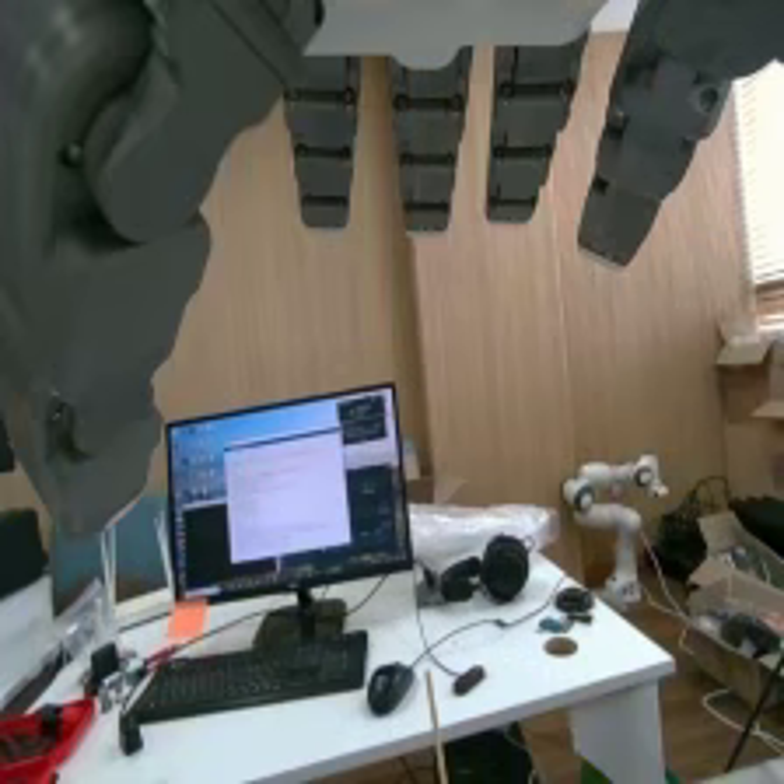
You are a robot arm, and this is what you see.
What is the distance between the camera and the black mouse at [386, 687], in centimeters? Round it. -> 79 cm.
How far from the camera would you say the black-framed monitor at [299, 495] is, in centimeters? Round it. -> 109 cm.
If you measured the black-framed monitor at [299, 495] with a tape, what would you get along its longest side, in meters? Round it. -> 0.54 m.
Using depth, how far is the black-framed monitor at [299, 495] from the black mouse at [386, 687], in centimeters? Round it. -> 41 cm.
